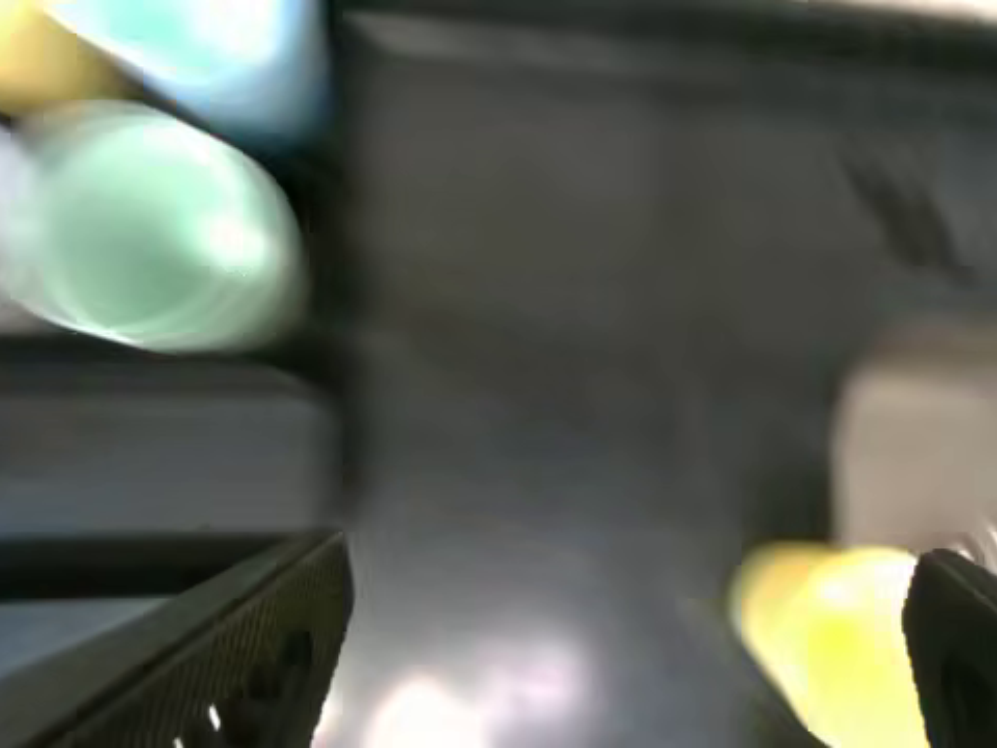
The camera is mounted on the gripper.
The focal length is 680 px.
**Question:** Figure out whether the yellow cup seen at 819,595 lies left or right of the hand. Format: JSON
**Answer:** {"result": "right"}

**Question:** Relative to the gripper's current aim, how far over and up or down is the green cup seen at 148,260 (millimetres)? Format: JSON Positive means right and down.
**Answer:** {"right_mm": -159, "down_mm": -9}

